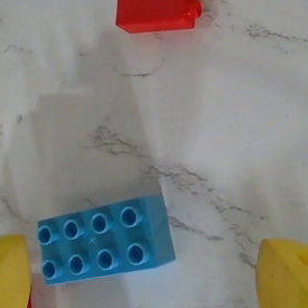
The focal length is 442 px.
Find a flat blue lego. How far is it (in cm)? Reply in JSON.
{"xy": [105, 239], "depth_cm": 20.4}
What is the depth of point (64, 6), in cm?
26.8
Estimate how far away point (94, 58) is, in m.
0.250
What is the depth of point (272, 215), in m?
0.191
